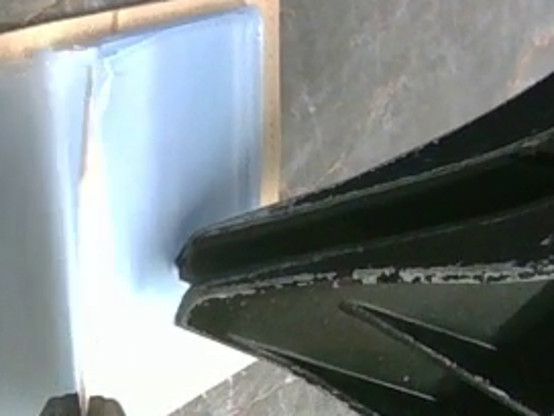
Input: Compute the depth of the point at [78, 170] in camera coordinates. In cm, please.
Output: 18.5 cm
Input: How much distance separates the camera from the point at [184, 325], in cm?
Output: 19.7 cm
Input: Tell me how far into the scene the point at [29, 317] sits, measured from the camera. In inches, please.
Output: 7.0 in
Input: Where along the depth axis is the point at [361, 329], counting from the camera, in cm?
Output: 19.9 cm
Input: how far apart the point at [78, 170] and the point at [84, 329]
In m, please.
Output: 0.037 m
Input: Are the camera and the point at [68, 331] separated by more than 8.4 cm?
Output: Yes
